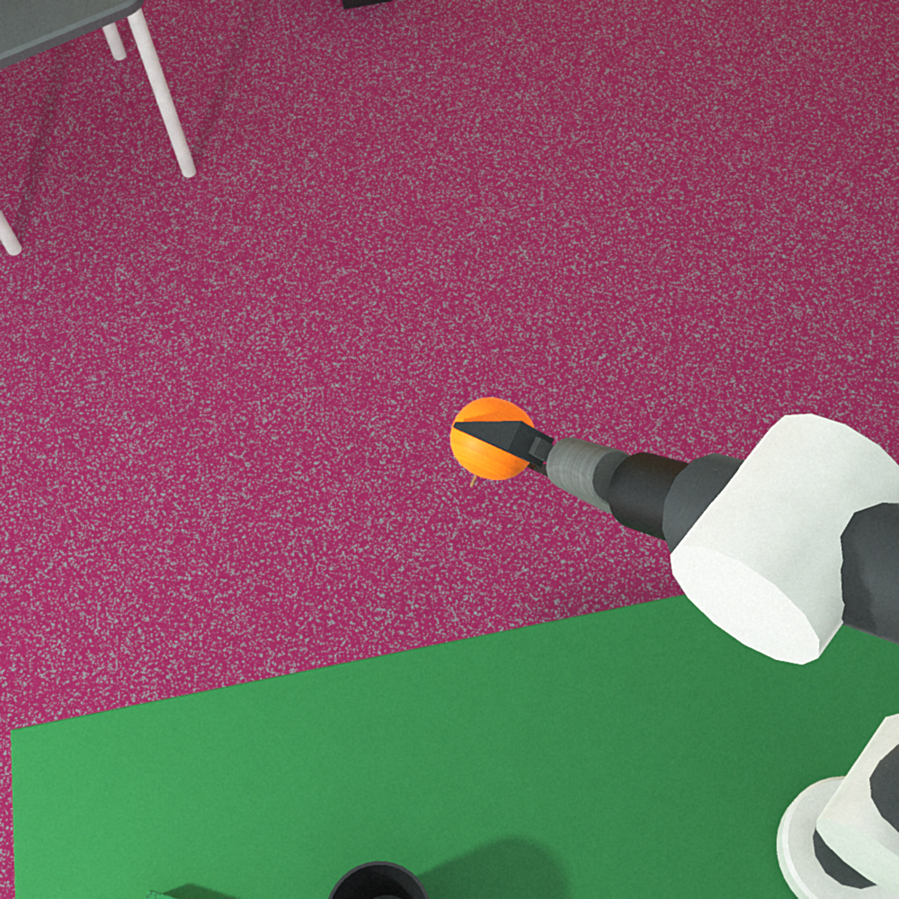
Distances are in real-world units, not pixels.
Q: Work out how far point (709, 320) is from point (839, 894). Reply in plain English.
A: As the crow flies, point (709, 320) to point (839, 894) is 140.9 centimeters.
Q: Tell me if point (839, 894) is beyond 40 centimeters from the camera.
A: Yes
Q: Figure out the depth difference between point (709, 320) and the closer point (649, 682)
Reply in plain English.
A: The front-to-back separation from point (649, 682) back to point (709, 320) is 112.5 centimeters.
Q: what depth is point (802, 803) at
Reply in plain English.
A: The range from the camera to point (802, 803) is 111.1 centimeters.
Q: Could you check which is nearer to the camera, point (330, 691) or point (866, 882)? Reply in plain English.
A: For point (330, 691) versus point (866, 882), closer to the camera is point (866, 882).
